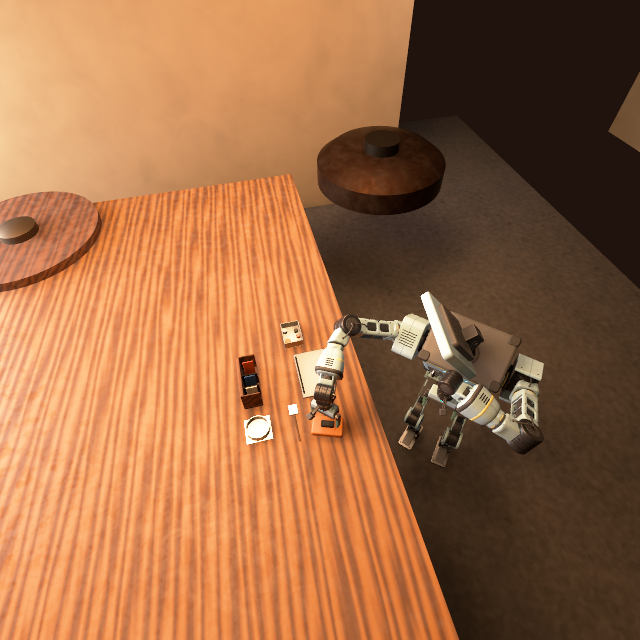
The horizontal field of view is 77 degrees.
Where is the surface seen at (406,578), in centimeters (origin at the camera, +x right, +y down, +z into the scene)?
(31.1, 93.1, 144.5)

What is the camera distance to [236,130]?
3599 millimetres

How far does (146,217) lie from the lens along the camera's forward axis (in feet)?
9.463

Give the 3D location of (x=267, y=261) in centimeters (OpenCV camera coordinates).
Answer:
(-33.4, -37.2, 255.4)

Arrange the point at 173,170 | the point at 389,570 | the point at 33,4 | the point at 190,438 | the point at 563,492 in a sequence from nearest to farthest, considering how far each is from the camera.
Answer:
the point at 389,570
the point at 190,438
the point at 563,492
the point at 33,4
the point at 173,170

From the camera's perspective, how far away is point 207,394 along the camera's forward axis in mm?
1946

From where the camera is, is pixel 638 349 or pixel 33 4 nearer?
pixel 33 4

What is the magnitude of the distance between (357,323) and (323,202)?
9.783 feet

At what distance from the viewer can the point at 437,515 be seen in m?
2.370

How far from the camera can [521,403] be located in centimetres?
154.5

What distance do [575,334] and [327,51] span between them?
10.004 ft

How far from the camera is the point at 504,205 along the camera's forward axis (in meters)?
4.334

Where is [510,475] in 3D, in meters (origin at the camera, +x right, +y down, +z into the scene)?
(1.190, 0.971, 2.508)

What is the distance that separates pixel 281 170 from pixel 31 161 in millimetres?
2147

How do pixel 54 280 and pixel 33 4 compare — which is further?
pixel 33 4

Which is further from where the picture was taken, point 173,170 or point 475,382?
point 173,170

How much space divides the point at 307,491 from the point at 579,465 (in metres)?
1.926

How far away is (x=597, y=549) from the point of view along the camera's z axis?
224.0cm

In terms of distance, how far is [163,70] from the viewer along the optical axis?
3.132m

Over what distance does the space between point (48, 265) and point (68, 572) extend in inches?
70.23

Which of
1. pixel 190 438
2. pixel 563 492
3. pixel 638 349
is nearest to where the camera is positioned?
pixel 190 438

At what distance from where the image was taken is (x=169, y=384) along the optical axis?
1.987 m

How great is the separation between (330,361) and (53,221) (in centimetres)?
237.5
